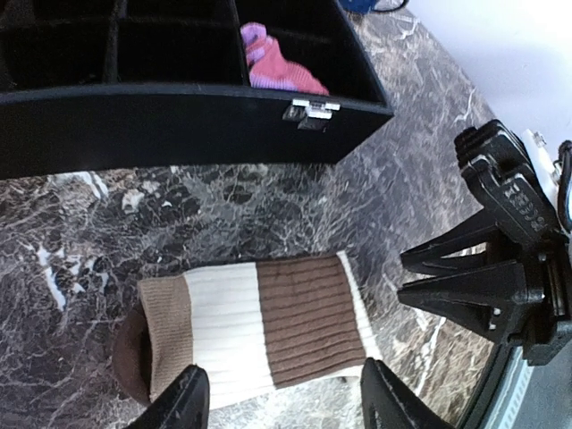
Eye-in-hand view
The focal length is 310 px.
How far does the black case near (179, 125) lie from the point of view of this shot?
0.151 m
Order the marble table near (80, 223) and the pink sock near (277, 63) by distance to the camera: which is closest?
the marble table
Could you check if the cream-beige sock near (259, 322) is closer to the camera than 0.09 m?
no
